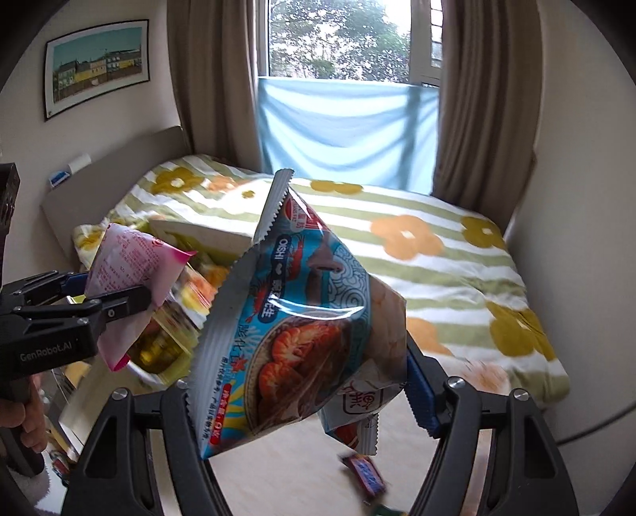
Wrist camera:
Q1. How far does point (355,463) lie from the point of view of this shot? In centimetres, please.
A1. 20.0 cm

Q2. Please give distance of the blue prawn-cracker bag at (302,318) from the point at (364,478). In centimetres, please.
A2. 24.0 cm

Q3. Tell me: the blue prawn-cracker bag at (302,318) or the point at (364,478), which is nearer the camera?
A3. the blue prawn-cracker bag

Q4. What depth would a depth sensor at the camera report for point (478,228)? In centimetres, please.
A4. 84.3 cm

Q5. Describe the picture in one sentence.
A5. A black gripper holds up a snack packet in a bedroom, with a pink packet and a box of snacks to the left and a flower-patterned bed by a window behind.

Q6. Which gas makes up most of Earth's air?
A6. Nitrogen

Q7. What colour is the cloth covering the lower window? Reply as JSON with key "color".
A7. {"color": "light blue"}

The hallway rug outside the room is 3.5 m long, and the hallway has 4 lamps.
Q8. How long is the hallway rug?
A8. 3.5 m

